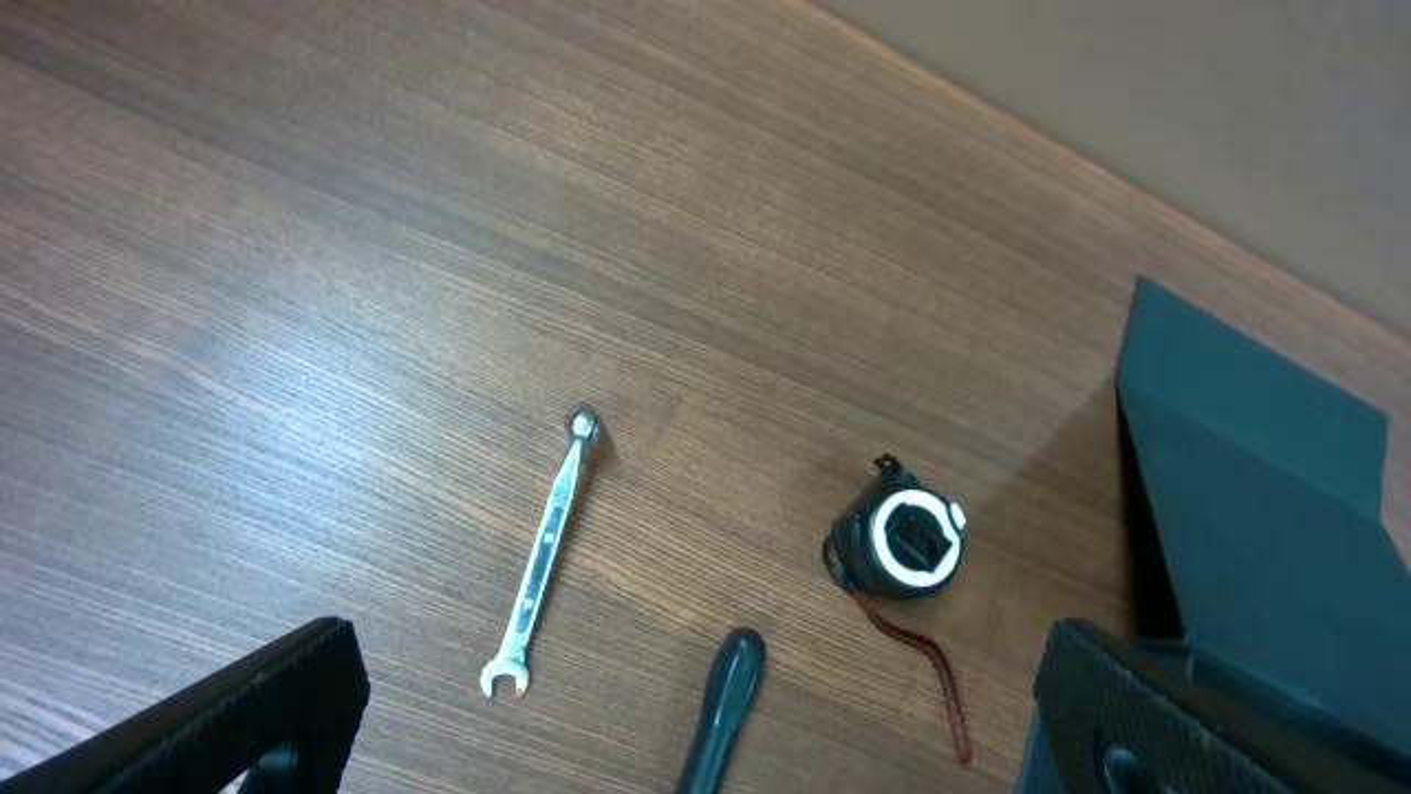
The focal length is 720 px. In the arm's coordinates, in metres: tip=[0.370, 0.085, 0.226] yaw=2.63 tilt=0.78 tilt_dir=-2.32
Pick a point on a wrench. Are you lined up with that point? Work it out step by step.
Wrench: pixel (508, 664)
Spot straight below the gripper: (580, 627)
Offset right in the picture ≈ -0.030 m
Offset up in the picture ≈ -0.014 m
Picture right, in the arm's axes = (cos(yaw), sin(yaw)) = (cos(2.63), sin(2.63)) = (-0.872, 0.490)
Picture up, in the arm's axes = (-sin(yaw), cos(yaw)) = (-0.490, -0.872)
Move = offset right × picture right + offset up × picture up = -0.030 × (-0.872, 0.490) + (-0.014) × (-0.490, -0.872) = (0.033, -0.002) m
Goal = tip + move = (0.370, 0.085) + (0.033, -0.002) = (0.403, 0.083) m
Distance to move = √(0.033² + (-0.002)²) = 0.033 m
Lined up (within 0.02 m)? 0.033 ≥ 0.02, so no
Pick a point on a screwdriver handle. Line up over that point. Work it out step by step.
Screwdriver handle: pixel (737, 669)
Spot straight below the gripper: (580, 627)
Offset right in the picture ≈ 0.068 m
Offset up in the picture ≈ -0.016 m
Picture right, in the arm's axes = (cos(yaw), sin(yaw)) = (cos(2.63), sin(2.63)) = (-0.872, 0.490)
Picture up, in the arm's axes = (-sin(yaw), cos(yaw)) = (-0.490, -0.872)
Move = offset right × picture right + offset up × picture up = 0.068 × (-0.872, 0.490) + (-0.016) × (-0.490, -0.872) = (-0.051, 0.047) m
Goal = tip + move = (0.370, 0.085) + (-0.051, 0.047) = (0.319, 0.132) m
Distance to move = √((-0.051)² + 0.047²) = 0.069 m
Lined up to begin with (within 0.02 m)? 0.069 ≥ 0.02, so no
